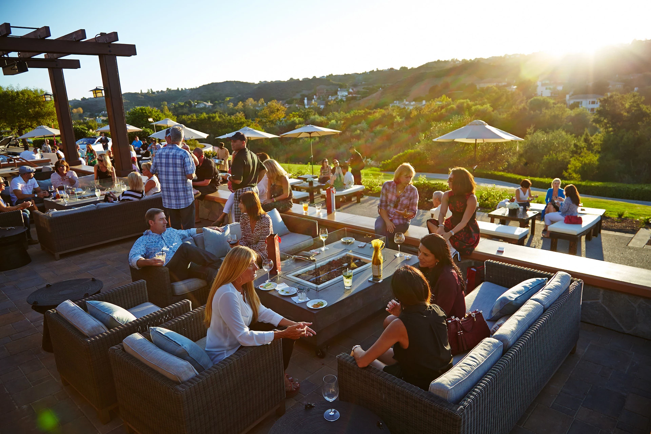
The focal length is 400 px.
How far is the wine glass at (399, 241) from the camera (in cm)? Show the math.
Edges: (399, 231), (399, 257)
Actual size ≈ 27.5 cm
Size in pixels = 257 - 231 = 26 px
Distance = focal length × actual size / size in pixels = 400 × 27.5 / 26 = 423.1 cm
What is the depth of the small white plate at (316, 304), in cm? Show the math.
Edges: (306, 304), (327, 303)
Actual size ≈ 19.1 cm
Size in pixels = √((327 - 306)² + (304 - 303)²) = 21 px
Distance = focal length × actual size / size in pixels = 400 × 19.1 / 21 = 363.8 cm
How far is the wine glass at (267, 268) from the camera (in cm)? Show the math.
Edges: (267, 258), (267, 282)
Actual size ≈ 23.3 cm
Size in pixels = 282 - 258 = 24 px
Distance = focal length × actual size / size in pixels = 400 × 23.3 / 24 = 388.3 cm
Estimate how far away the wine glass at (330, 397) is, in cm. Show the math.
Edges: (329, 374), (331, 421)
Actual size ≈ 26.7 cm
Size in pixels = √((331 - 329)² + (421 - 374)²) = 47 px
Distance = focal length × actual size / size in pixels = 400 × 26.7 / 47 = 227.2 cm
